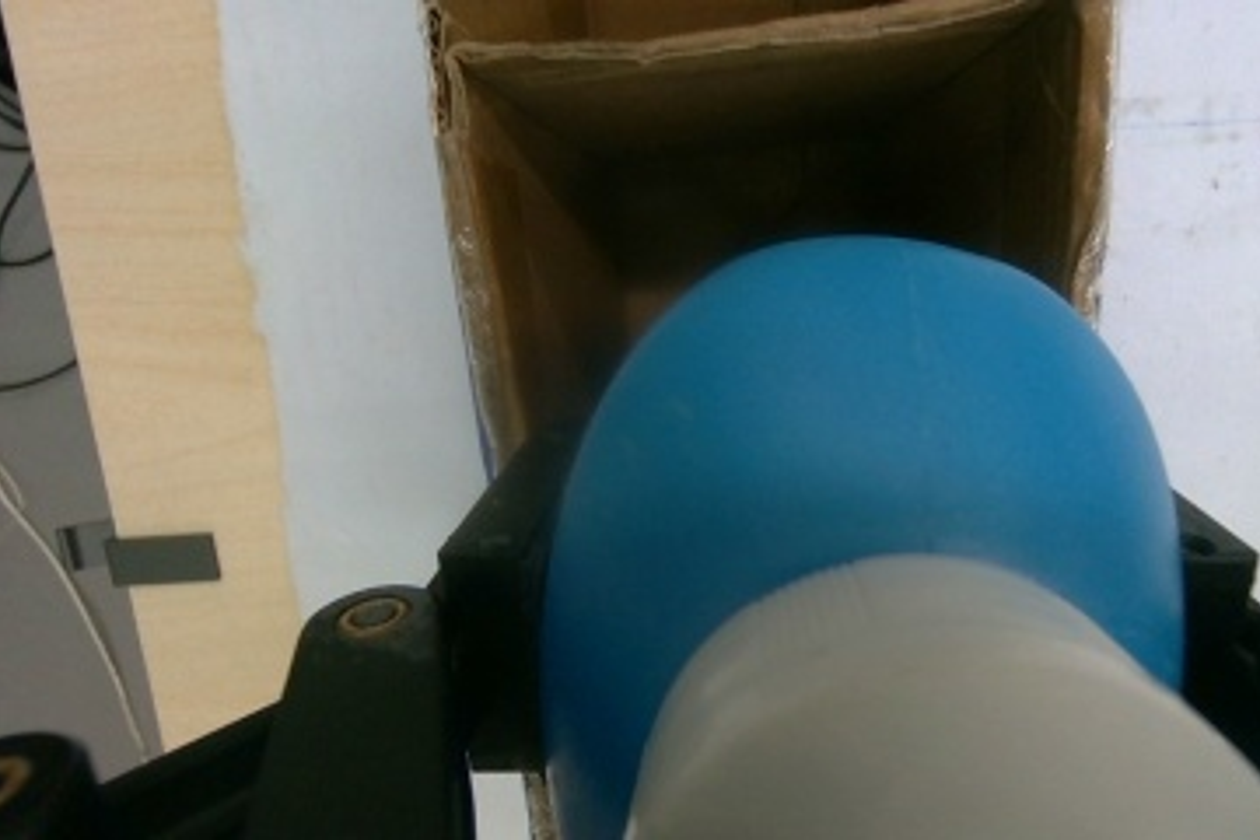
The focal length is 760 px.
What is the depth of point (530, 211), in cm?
15.0
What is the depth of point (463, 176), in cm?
11.5
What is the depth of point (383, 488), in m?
0.302
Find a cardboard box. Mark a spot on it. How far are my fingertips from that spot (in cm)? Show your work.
Where the fingertips would meet: pixel (799, 472), depth ~ 11.4 cm
Cardboard box: pixel (911, 117), depth ~ 21.2 cm
Ahead = object depth - fingertip depth = 21.2 - 11.4 = 9.8 cm
Right of the fingertips ~ 4.0 cm
Down from the fingertips ~ -9.3 cm
Distance = sqrt(ahead**2 + right**2 + down**2) = sqrt(9.8**2 + 4.0**2 + (-9.3)**2) = 14.1 cm
